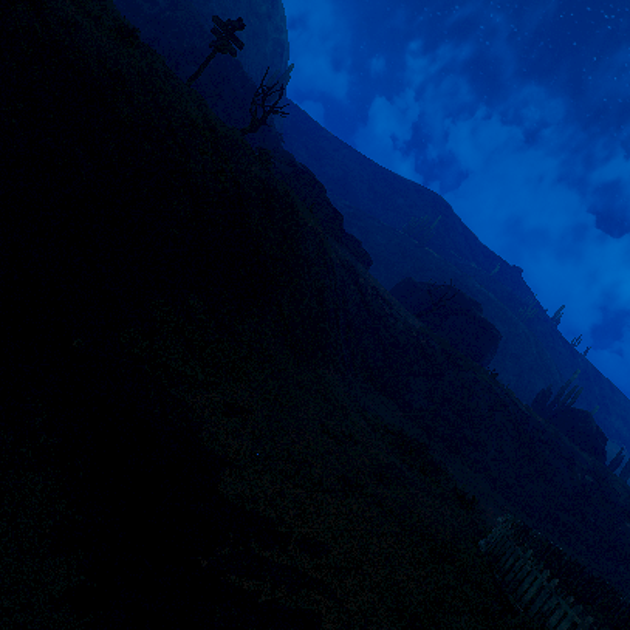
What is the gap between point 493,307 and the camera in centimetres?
6298

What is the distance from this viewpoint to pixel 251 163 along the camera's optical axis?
1683 centimetres

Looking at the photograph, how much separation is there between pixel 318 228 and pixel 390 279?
43.0 meters

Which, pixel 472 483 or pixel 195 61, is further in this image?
pixel 195 61

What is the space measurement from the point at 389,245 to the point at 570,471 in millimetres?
44654

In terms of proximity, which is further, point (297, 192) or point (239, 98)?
point (239, 98)

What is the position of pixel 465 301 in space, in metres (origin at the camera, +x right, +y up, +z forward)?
(13.45, 1.23, 42.79)

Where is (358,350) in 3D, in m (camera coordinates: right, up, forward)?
(2.39, -1.91, 26.16)

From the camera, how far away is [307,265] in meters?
17.5

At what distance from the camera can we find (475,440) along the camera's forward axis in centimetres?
2602

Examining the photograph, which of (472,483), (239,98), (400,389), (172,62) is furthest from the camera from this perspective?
(239,98)

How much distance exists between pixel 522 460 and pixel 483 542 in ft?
57.9

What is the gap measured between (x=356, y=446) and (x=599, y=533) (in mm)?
20973

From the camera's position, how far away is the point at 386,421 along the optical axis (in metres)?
20.1

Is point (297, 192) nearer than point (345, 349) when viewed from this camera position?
No

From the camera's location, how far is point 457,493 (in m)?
14.9

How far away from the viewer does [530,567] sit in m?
9.14

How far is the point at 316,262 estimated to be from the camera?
18.5 metres

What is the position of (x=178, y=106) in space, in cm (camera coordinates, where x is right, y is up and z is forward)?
(-347, 545, 1384)

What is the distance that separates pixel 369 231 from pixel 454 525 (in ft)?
202

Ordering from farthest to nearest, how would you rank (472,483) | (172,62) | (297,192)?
(172,62), (297,192), (472,483)

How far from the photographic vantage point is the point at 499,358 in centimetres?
5830

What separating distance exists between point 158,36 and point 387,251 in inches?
1525
